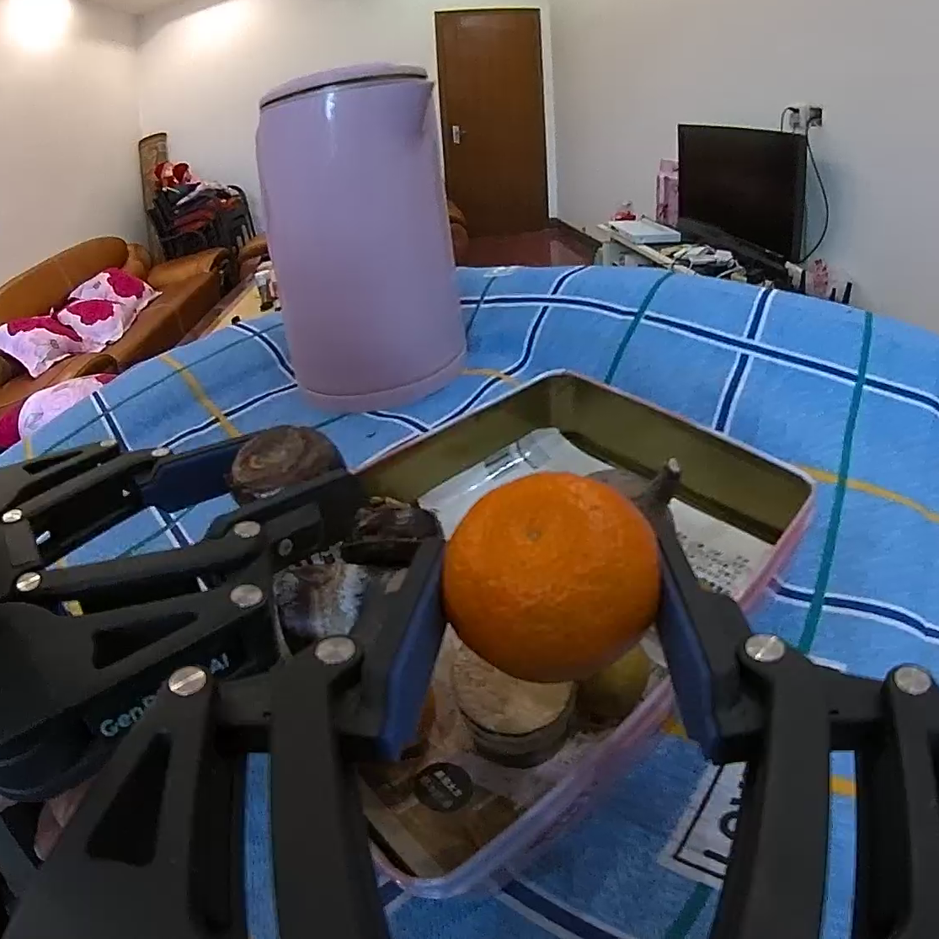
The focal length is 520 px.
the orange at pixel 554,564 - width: 1.7 in.
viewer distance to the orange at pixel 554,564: 3.7 in.
